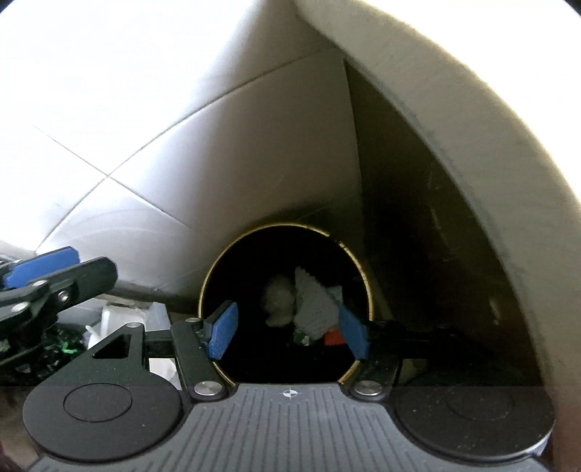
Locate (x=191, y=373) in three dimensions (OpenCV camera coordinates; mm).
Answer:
(-26, 35, 64)

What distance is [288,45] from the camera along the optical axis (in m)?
0.154

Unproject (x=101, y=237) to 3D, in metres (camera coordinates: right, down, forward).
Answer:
(-0.211, -0.006, 0.254)

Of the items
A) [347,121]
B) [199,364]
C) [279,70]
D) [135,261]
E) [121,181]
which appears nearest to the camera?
[199,364]

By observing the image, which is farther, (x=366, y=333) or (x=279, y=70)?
(x=279, y=70)

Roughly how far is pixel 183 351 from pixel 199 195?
0.215 meters

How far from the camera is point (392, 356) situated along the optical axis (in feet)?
0.247

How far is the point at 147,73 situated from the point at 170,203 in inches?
5.65

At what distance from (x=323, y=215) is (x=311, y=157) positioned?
0.431ft

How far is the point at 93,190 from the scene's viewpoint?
197 mm

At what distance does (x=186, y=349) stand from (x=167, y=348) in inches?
0.53

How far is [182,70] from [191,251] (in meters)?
0.252

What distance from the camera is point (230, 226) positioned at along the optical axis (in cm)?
33.4

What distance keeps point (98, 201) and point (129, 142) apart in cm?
7.6

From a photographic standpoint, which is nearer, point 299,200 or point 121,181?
point 121,181

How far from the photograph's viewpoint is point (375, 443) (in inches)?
1.59

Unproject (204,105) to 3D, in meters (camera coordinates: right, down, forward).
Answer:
(-0.063, -0.103, 0.178)

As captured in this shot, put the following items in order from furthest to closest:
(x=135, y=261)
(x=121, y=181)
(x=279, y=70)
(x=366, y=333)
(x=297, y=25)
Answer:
(x=135, y=261), (x=121, y=181), (x=279, y=70), (x=297, y=25), (x=366, y=333)

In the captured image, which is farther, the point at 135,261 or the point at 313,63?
the point at 135,261

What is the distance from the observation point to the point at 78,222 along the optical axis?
21.8 centimetres

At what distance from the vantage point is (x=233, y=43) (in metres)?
0.141

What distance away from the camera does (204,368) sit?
0.067 meters

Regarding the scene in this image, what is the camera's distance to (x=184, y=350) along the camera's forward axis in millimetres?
77
